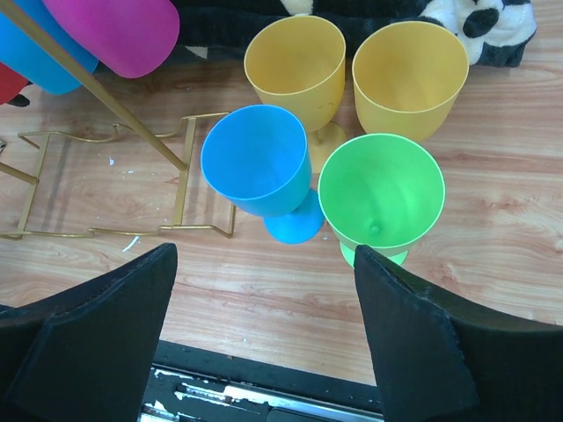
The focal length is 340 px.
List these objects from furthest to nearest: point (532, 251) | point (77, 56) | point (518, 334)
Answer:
point (532, 251) → point (77, 56) → point (518, 334)

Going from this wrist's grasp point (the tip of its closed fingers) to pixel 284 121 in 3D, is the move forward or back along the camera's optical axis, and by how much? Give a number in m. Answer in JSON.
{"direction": "forward", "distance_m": 0.129}

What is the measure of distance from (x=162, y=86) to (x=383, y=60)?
0.365 meters

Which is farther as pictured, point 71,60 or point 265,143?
point 265,143

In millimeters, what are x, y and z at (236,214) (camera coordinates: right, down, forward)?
(-54, 8, 433)

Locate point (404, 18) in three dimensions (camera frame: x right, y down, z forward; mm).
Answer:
(114, -173, 308)

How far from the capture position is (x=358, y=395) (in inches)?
13.58

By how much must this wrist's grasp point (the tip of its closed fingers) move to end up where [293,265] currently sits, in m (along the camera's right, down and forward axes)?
(0.023, 0.047, 0.247)

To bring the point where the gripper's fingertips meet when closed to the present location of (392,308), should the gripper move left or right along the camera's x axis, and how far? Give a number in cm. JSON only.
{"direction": "right", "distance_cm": 4.0}

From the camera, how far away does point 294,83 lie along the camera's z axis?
34.9cm

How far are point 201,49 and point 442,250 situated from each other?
372 mm

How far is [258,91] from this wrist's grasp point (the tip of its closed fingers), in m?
0.178

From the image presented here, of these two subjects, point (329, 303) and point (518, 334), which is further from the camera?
point (329, 303)

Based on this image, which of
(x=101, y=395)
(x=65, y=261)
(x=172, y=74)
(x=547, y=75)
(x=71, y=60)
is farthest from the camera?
(x=172, y=74)

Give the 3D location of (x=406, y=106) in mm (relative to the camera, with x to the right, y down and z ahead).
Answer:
(127, -101, 337)

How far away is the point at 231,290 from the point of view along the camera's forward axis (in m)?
0.405

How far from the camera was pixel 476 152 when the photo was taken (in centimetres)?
38.7

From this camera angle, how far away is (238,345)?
38.4 centimetres

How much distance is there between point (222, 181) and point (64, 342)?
222mm

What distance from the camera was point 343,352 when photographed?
357mm

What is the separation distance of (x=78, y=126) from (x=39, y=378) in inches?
22.81

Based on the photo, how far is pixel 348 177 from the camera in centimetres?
27.9

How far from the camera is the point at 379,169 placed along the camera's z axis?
0.279 m

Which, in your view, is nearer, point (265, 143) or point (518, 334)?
point (518, 334)

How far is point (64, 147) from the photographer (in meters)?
0.539

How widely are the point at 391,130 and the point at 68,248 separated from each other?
1.489 ft

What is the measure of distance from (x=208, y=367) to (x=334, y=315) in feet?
0.514
